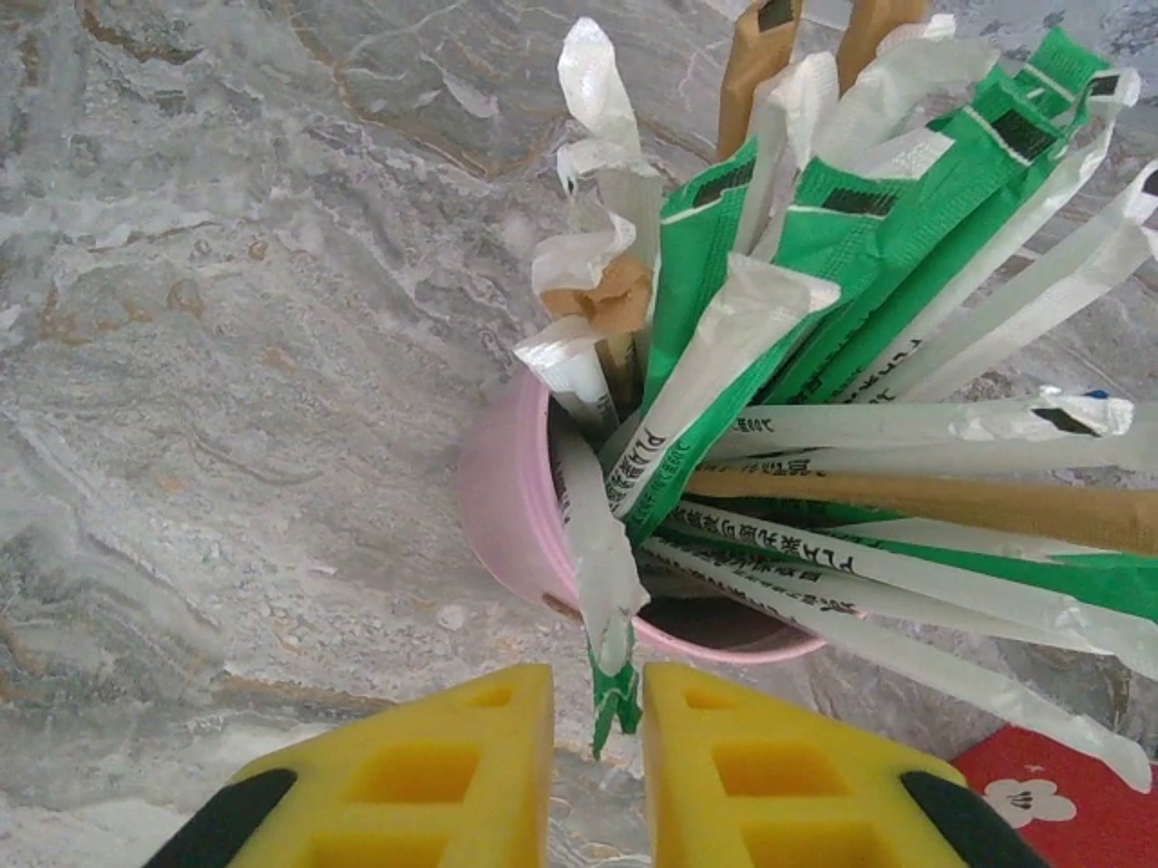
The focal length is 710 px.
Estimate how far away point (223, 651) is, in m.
0.267
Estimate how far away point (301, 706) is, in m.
0.271
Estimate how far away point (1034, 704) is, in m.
0.119
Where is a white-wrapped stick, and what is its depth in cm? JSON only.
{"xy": [1099, 254], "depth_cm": 13.4}
